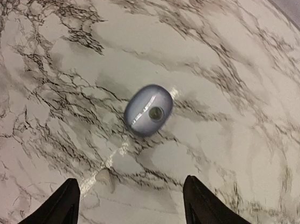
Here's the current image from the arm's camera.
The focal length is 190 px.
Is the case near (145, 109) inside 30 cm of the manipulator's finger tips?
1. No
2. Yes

2

